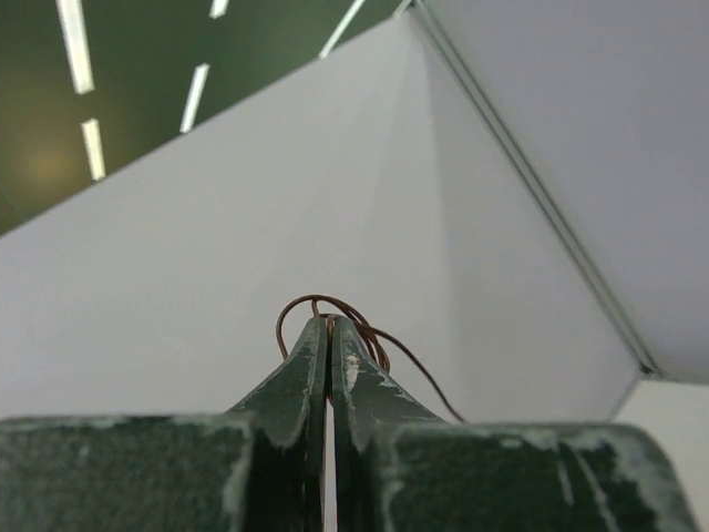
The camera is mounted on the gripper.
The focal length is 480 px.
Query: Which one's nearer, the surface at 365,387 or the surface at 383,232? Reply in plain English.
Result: That's the surface at 365,387.
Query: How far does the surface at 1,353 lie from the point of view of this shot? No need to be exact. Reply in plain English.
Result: Maybe 0.63 m.
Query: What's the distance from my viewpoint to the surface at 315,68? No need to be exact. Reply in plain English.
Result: It's 0.88 m away.
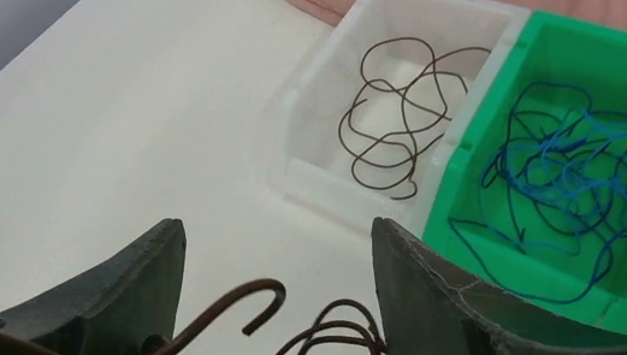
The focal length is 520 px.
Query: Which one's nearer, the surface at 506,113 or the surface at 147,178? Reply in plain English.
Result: That's the surface at 506,113.
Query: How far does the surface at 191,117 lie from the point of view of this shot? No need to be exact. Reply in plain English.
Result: Maybe 0.47 m.
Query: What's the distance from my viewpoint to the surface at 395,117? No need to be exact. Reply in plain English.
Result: It's 0.43 m away.
